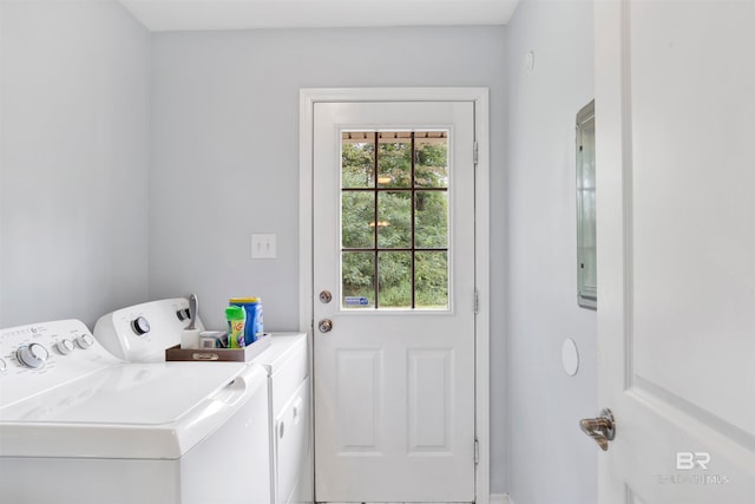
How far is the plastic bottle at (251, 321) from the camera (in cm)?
172.7
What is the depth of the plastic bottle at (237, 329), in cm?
160.2
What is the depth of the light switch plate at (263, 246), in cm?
211.5
